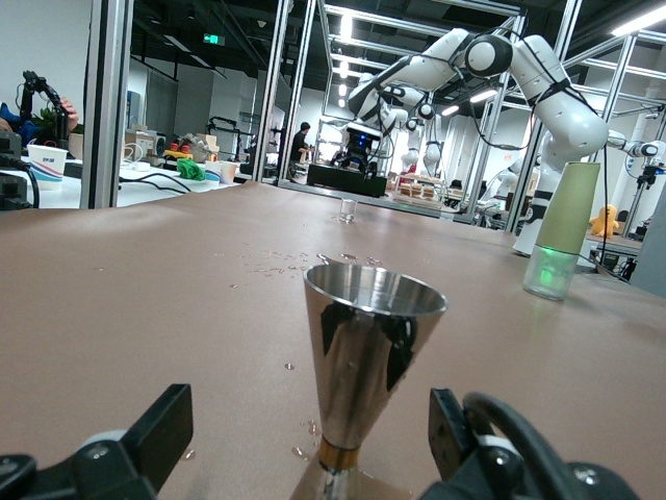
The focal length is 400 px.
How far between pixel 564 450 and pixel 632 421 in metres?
0.103

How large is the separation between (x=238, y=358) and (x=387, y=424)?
0.119 metres

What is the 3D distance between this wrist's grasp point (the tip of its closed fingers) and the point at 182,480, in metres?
0.078

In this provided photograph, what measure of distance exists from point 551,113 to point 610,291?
1.623 ft

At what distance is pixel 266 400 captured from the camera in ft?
0.851

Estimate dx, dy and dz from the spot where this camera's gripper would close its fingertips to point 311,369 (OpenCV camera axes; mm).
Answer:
(-8, 25, 144)

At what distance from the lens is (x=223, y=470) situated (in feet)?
0.645

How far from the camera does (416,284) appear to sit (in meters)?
0.145

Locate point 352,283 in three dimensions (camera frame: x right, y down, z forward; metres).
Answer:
(0.006, 0.011, 0.149)

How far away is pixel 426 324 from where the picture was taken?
0.393 feet

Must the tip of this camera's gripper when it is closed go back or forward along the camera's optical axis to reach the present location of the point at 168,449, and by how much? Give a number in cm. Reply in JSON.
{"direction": "back", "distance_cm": 3.5}

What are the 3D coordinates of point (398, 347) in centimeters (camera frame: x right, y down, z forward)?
(1.8, 2.7, 11.8)

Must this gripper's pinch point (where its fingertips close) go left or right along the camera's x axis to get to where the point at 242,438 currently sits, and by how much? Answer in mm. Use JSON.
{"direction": "left", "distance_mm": 41}

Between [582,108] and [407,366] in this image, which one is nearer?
[407,366]

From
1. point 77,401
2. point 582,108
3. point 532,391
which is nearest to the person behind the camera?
point 77,401

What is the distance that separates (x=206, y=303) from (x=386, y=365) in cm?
30.7

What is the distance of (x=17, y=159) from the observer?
1.853ft

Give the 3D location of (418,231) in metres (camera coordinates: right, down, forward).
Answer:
(0.252, -0.069, 1.230)

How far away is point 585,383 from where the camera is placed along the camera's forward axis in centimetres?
37.7

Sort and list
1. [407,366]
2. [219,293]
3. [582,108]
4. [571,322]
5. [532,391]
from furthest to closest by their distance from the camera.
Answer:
[582,108]
[571,322]
[219,293]
[532,391]
[407,366]

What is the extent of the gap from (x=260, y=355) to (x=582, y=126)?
1077 millimetres

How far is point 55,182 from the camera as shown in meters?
0.863

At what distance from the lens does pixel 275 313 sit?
15.82 inches

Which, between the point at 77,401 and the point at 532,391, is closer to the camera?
the point at 77,401

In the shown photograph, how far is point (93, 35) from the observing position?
567 millimetres

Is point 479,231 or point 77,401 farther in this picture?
point 479,231

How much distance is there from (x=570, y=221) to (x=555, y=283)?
10.9cm
